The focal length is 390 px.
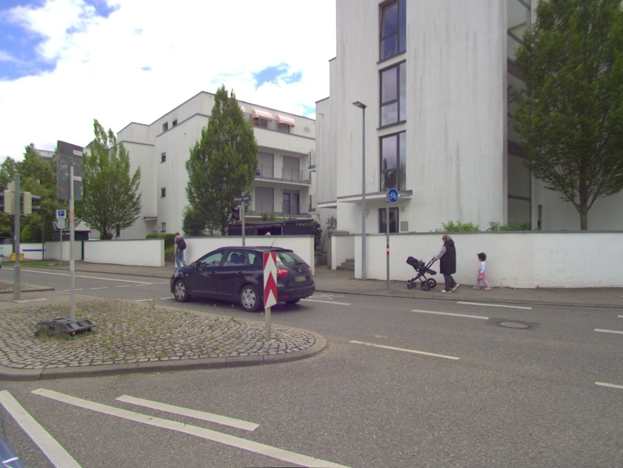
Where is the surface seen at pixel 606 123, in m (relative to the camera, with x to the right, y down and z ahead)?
(8.06, -2.97, 11.21)

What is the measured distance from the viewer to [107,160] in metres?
29.4

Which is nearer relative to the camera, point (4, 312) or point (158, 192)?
point (4, 312)

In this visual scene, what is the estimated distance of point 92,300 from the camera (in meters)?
9.85

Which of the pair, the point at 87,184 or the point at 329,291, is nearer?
the point at 329,291

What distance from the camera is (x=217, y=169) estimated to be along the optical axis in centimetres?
2073

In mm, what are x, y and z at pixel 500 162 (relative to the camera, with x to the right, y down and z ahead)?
(6368, -2361, 13580)

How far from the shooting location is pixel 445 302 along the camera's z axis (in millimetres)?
10096

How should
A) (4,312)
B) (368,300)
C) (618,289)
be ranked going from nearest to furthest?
(4,312) < (368,300) < (618,289)

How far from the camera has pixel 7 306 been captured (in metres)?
8.76

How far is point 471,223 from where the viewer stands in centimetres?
1409

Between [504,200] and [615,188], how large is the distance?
3027 millimetres

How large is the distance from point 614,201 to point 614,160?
3.36m

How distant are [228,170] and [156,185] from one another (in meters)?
17.8

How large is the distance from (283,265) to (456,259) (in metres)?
4.88

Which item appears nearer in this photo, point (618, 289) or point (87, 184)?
point (618, 289)

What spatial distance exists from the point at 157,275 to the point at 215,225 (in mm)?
6121

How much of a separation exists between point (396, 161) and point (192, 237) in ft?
43.2

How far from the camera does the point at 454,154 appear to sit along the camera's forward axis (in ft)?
48.4

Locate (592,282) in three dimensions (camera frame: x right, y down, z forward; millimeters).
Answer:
(7913, 1319, 11534)

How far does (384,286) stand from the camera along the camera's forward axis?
12552mm

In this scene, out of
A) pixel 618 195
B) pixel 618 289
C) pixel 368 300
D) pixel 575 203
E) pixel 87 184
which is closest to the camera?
pixel 368 300

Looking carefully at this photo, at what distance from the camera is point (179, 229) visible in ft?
96.0
